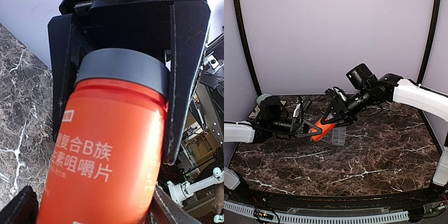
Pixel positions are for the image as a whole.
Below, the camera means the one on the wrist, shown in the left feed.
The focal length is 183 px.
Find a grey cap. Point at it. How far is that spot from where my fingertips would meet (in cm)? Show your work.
Where the fingertips would meet: at (90, 193), depth ≈ 9.2 cm
Grey cap: at (125, 67), depth ≈ 7.5 cm
Ahead = object depth - fingertip depth = 7.5 - 9.2 = -1.7 cm
Right of the fingertips ≈ 1.4 cm
Down from the fingertips ≈ -6.7 cm
Straight-line distance = sqrt(ahead^2 + right^2 + down^2) = sqrt((-1.7)^2 + 1.4^2 + (-6.7)^2) = 7.1 cm
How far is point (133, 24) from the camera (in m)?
0.11
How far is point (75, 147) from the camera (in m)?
0.07
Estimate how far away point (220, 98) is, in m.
4.61
